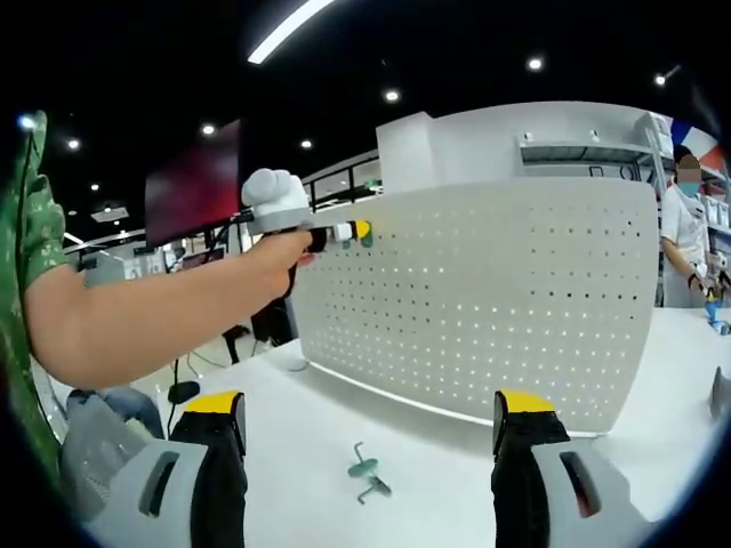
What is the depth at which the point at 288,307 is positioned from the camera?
8.479ft

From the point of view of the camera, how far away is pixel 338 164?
13.903 feet

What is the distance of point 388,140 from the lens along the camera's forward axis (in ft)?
8.729

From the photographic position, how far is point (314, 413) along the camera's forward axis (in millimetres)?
405

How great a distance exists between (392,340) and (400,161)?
2.736m

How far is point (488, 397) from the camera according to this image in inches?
12.32

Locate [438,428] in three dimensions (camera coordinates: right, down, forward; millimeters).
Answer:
(113, 242, 335)

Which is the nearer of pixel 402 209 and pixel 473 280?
pixel 473 280

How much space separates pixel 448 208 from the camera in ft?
0.992

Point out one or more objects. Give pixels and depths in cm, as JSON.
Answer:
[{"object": "table", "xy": [434, 480], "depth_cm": 23.3}, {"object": "spare hook", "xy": [362, 467], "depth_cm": 26.7}]

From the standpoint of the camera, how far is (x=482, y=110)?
206.3 cm

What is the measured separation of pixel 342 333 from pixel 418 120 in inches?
111.40

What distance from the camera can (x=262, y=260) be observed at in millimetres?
228

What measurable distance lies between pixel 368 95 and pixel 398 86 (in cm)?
42.7

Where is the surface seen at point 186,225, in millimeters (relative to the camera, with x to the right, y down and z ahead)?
(-655, -205, 667)

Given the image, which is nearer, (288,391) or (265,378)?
(288,391)

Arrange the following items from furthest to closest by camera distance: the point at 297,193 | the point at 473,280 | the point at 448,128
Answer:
the point at 448,128 > the point at 473,280 > the point at 297,193

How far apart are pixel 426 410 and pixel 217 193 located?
2.687 feet
